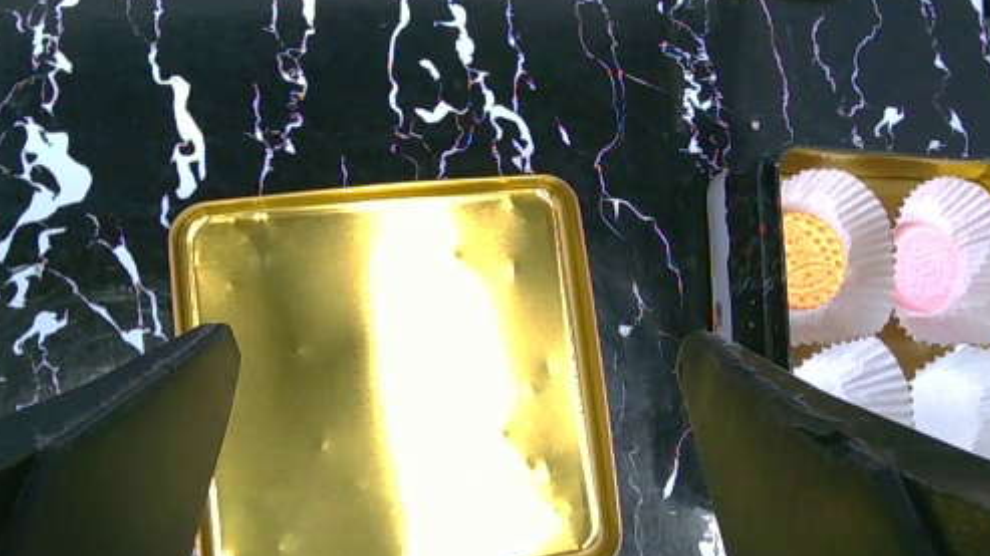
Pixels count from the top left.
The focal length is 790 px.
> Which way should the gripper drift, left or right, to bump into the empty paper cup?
Right
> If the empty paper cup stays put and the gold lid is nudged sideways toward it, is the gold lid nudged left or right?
Right
